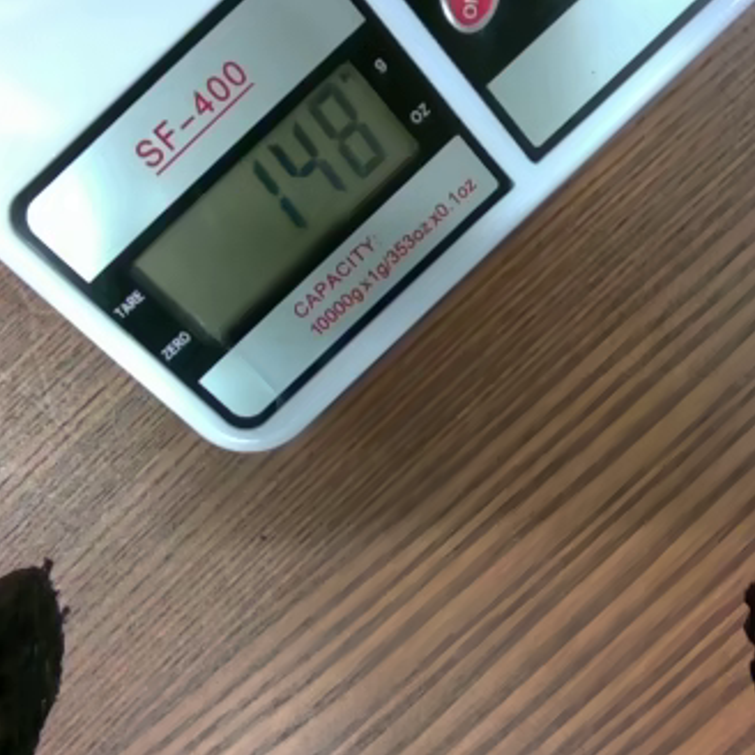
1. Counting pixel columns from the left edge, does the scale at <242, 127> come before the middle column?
Yes
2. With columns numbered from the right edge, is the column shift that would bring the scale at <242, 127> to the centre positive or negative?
Negative
